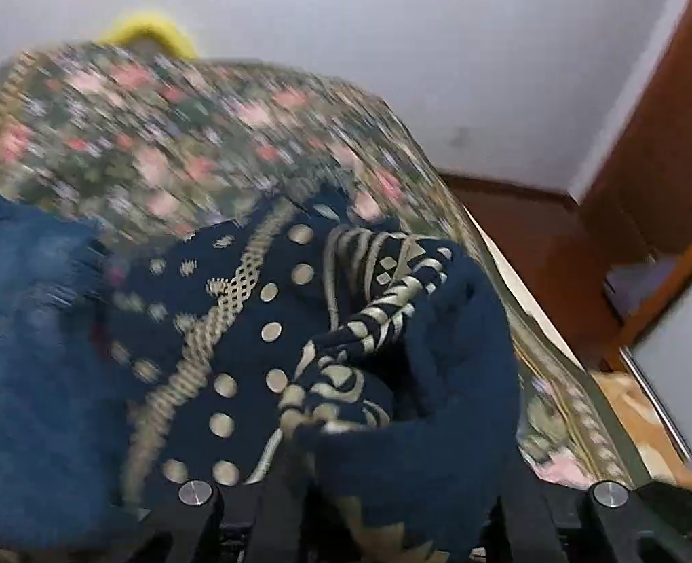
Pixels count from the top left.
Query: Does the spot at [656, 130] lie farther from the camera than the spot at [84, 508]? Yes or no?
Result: Yes
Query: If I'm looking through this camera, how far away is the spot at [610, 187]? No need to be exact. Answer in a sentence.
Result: Seen from the camera, the spot at [610, 187] lies at a depth of 1.73 m.
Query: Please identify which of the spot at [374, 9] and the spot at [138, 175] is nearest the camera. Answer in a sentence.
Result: Measured from the camera, the closer of the spot at [374, 9] and the spot at [138, 175] is the spot at [138, 175].
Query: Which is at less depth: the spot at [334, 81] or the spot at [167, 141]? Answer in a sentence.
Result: Out of the spot at [334, 81] and the spot at [167, 141], closest to the camera is the spot at [167, 141].
